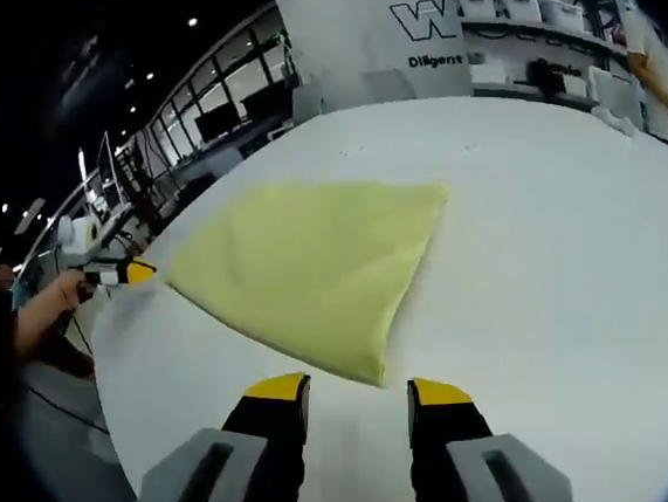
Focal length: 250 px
- Can you tell how far point 195,408 is from the camera? Report lengths in cm.
- 14.7 centimetres
- checking depth order, point 359,447 or point 436,362 nearer the camera?
- Point 359,447
- Please identify which of point 191,130 and point 481,138 is nearest the camera.
- Point 481,138
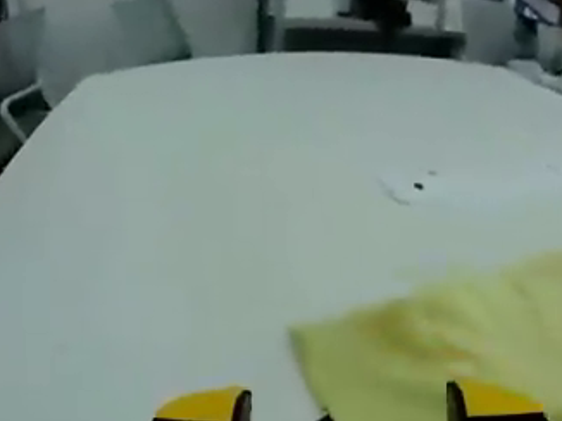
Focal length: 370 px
- Can you tell how far point 66,414 is from the camera? Report lengths in cm.
- 15.8 centimetres
- checking depth order, point 523,16 or point 357,19 nearer the camera?
- Point 357,19
- Please identify which of point 31,169 and point 297,43 is nearest the camera.
- Point 31,169
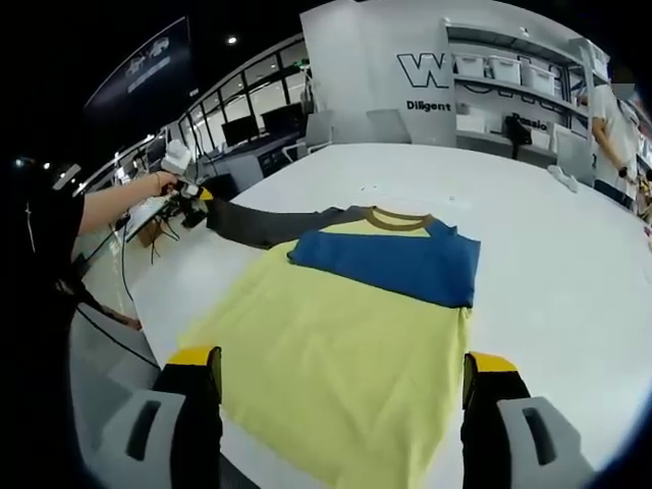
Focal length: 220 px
- Can you tell how far point 478,149 is from the camera? Report lengths in cm.
- 164.3 centimetres
- checking depth order, point 460,182 or point 497,335 nearer the camera?
- Point 497,335
- Please identify which of point 280,173 and point 200,231 is nearest the camera.
- Point 200,231
